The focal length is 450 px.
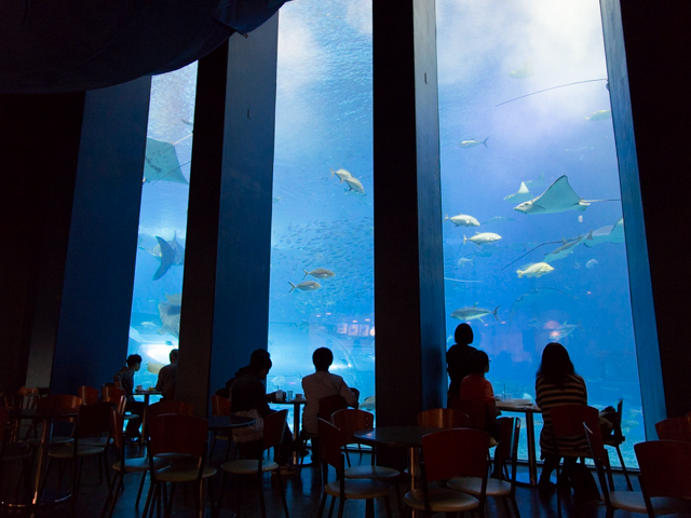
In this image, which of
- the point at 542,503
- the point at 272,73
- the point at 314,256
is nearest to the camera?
the point at 542,503

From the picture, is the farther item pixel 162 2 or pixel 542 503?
pixel 542 503

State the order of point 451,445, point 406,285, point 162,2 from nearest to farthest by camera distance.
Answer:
point 451,445 < point 162,2 < point 406,285

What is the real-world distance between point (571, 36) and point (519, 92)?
6065mm

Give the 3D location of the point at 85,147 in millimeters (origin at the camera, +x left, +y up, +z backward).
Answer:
(3670, 1579, -6371)

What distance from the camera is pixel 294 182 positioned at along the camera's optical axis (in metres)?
31.9

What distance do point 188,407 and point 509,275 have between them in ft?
129

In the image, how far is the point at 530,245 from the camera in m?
38.6

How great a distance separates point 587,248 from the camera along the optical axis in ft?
136

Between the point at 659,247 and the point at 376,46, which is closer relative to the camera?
the point at 659,247

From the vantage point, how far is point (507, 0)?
2436cm

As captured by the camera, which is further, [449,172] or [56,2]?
[449,172]

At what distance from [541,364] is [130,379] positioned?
195 inches

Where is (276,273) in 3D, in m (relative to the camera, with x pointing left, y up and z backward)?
(6.40, -1.36, -42.09)

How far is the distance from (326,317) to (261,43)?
27.6 metres

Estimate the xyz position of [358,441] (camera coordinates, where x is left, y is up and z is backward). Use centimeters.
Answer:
(-8, -103, -254)

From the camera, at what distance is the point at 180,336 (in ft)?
16.9

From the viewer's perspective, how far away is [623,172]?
480 cm

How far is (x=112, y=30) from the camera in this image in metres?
2.56

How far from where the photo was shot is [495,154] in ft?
119

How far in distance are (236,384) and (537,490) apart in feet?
8.75

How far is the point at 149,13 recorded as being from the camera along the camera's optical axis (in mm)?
2551

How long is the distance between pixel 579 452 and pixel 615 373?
43059mm
